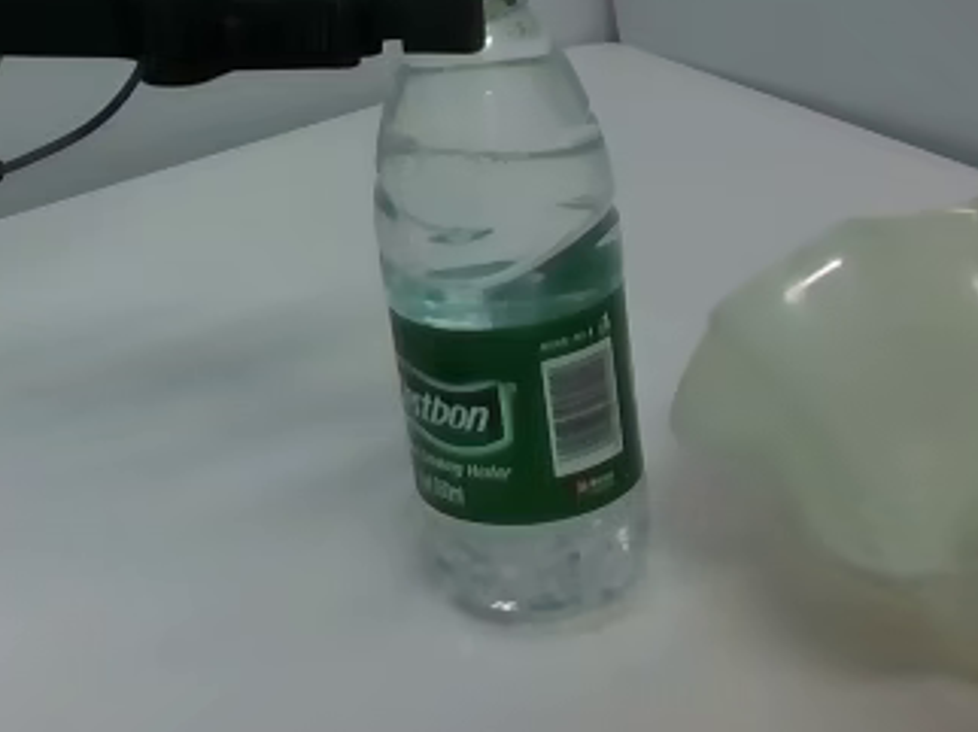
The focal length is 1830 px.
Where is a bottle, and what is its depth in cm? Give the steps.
Pixel: (493, 168)
Edge pixels: (382, 274), (617, 243)
Span in pixels = √((617 - 382)² + (274 - 243)²) = 237 px
Physical span ≈ 5.8 cm
Depth = focal length · physical span / span in pixels = 1830 · 5.8 / 237 = 44.8 cm
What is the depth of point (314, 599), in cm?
50.9
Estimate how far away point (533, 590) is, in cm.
47.3
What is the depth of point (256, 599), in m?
0.515
